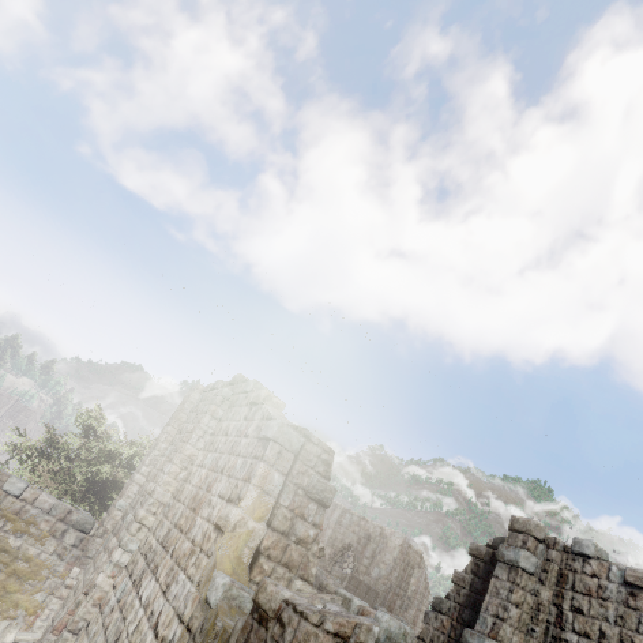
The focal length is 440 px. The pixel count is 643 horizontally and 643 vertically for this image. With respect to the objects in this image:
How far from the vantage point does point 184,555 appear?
356 inches

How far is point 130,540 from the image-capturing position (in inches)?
467

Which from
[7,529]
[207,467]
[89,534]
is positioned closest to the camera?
[207,467]

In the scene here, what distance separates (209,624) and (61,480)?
18.4 metres

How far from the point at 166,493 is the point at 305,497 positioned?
5.09 metres

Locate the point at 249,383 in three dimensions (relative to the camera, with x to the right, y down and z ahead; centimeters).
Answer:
(-212, 195, 1324)

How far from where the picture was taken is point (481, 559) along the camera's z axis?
14278mm

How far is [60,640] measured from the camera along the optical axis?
35.6ft

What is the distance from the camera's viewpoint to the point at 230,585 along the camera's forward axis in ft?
22.7

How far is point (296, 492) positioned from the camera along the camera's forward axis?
9.45m

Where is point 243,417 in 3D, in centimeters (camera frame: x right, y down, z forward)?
(-208, 266, 1186)

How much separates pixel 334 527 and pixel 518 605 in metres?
19.4

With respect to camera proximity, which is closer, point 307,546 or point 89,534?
point 307,546

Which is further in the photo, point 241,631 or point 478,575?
point 478,575

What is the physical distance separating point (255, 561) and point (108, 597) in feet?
16.8

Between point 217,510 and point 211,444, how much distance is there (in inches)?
138

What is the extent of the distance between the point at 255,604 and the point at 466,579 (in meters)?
11.6

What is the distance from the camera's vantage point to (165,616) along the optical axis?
7.97 metres

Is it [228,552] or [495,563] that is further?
[495,563]

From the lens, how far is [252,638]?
4997 millimetres

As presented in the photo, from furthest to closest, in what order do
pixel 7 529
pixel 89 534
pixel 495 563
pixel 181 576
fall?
1. pixel 89 534
2. pixel 7 529
3. pixel 495 563
4. pixel 181 576

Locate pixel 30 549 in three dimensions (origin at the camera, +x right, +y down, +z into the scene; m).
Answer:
(-9.65, 7.69, 15.03)

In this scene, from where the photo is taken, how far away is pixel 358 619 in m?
4.69
